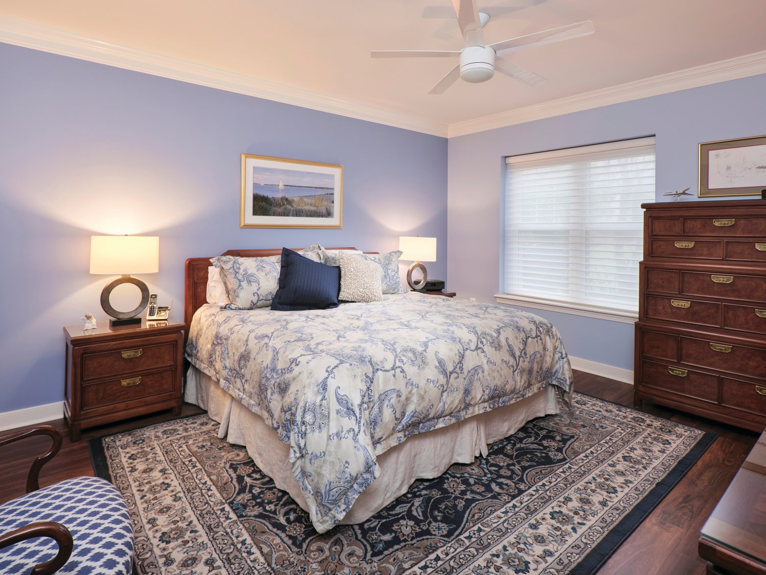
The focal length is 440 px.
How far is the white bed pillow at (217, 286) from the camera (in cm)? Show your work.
Edge pixels: (217, 267), (217, 305)
Real size ~ 28.8 cm
Size in pixels = 305 - 267 = 38 px
Depth = focal length * real size / size in pixels = 440 * 28.8 / 38 = 333.5 cm
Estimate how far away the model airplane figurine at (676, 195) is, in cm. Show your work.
Edge pixels: (663, 195), (690, 187)
Real size ~ 21.9 cm
Size in pixels = sqrt((690 - 663)**2 + (195 - 187)**2) = 28 px
Depth = focal length * real size / size in pixels = 440 * 21.9 / 28 = 344.1 cm
